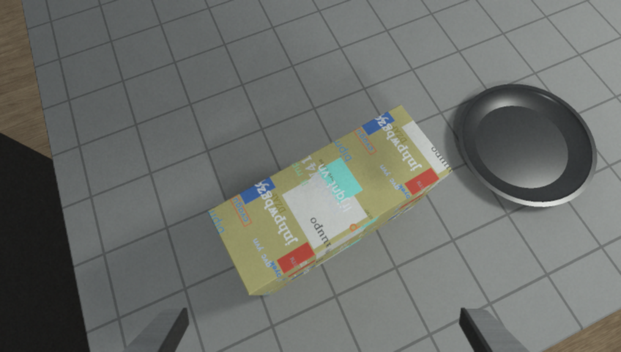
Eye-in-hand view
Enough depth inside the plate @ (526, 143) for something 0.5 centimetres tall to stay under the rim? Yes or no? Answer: yes
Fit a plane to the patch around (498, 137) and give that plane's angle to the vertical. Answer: 90 deg
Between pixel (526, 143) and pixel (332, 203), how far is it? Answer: 23.9 centimetres
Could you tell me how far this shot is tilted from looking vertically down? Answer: 20 deg
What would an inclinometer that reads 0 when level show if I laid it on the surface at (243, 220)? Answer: 0 deg
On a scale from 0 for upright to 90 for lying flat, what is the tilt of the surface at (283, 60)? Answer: 90 deg
